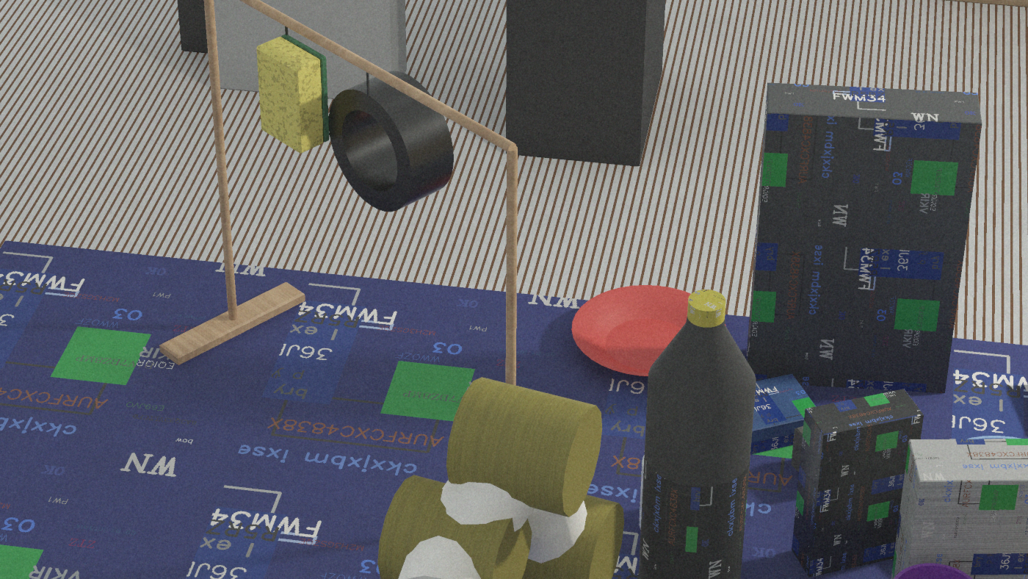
Estimate the real-world distance between the sponge seen at (293, 92) and the surface at (838, 256). A rough figure will do.

0.5 m.

closer to camera: the plate seen at (630, 325) or the bottle seen at (697, 450)?

The bottle.

From where the camera is, is the sponge seen at (293, 92) the more distant one compared to the surface at (616, 304)? Reply YES or NO.

NO.

How far is the surface at (6, 221) beyond the surface at (854, 355) as seen from the camera? A rough figure will do.

1.4 m.

Can you measure the box seen at (852, 480) to the plate seen at (630, 325)? A rough figure will do.

0.4 m.

camera distance: the surface at (1004, 115) less than the surface at (643, 530)? Reply YES or NO.

NO.

I'd like the distance from the camera to the box seen at (852, 480). A rough figure will do.

2.0 m.

What's the depth to the surface at (838, 256)? A rough figure will do.

2.2 m.

